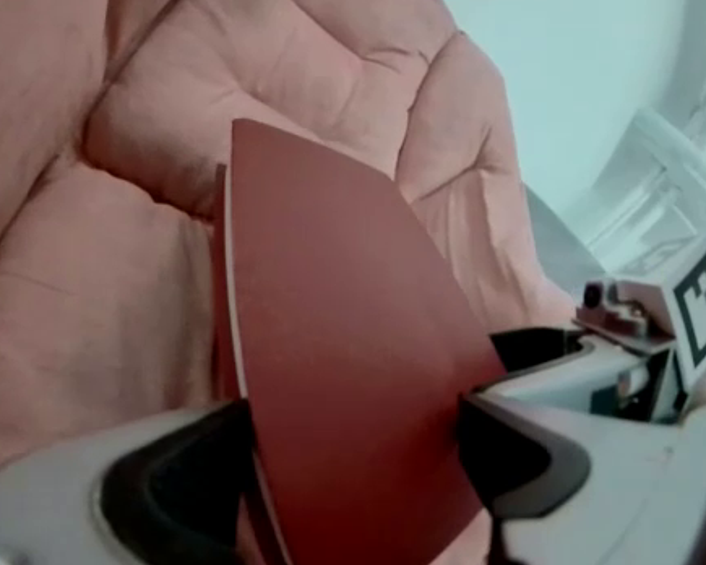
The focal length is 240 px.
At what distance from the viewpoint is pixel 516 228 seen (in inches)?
11.22

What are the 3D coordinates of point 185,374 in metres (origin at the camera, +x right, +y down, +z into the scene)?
(-0.102, 0.056, 0.127)

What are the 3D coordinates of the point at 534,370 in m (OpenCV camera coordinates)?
(0.091, 0.045, 0.103)

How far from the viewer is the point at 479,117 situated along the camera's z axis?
1.047 feet

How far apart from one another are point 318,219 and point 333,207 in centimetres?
1.6

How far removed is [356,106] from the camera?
0.285 metres

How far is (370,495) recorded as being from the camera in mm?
74

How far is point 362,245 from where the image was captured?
135mm

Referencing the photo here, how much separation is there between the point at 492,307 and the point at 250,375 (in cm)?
25.4

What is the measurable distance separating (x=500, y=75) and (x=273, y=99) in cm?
45.7

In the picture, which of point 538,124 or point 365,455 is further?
point 538,124

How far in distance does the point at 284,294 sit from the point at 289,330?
0.016 m

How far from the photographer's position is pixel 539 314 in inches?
8.73

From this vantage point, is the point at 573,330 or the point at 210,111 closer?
the point at 573,330

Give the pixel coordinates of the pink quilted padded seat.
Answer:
(30,273)

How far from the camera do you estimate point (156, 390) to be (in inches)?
4.16

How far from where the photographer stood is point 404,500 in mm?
79

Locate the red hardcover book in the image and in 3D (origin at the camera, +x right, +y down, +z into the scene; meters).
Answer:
[340, 340], at (-0.006, 0.025, 0.103)

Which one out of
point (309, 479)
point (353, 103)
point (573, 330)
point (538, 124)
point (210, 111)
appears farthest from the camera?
point (538, 124)
